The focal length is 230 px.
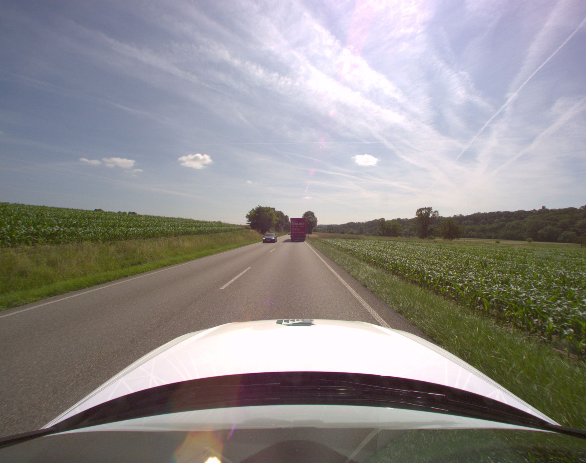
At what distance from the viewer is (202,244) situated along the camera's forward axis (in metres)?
21.4

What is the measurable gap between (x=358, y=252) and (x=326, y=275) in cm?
1096

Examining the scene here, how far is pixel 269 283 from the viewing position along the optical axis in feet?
22.9

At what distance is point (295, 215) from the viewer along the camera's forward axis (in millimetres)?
37547

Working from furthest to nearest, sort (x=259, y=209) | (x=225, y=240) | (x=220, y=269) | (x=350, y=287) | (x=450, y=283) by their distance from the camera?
(x=259, y=209), (x=225, y=240), (x=220, y=269), (x=450, y=283), (x=350, y=287)

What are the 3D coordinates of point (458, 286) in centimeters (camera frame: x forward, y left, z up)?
(681, -487, -160)

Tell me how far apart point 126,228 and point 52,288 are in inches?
529

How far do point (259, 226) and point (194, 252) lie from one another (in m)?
49.7

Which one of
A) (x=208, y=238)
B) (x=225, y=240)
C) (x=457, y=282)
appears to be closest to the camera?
(x=457, y=282)

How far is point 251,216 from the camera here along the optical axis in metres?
71.4

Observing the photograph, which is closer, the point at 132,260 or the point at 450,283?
the point at 450,283

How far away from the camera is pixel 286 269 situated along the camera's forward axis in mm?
9581

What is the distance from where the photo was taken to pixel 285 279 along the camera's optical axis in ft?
24.7

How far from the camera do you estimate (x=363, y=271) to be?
8.68m

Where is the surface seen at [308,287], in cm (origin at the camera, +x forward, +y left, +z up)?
(634, -43, -151)

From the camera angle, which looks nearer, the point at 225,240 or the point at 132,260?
the point at 132,260

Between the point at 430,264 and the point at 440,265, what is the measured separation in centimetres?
50

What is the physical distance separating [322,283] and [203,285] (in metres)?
3.47

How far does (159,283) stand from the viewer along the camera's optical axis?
7.03 meters

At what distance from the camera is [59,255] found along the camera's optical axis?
932cm

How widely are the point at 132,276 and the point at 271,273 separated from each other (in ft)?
16.5

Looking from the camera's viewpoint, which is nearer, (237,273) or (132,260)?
(237,273)

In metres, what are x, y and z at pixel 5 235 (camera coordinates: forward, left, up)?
(9.54, 11.97, -0.15)
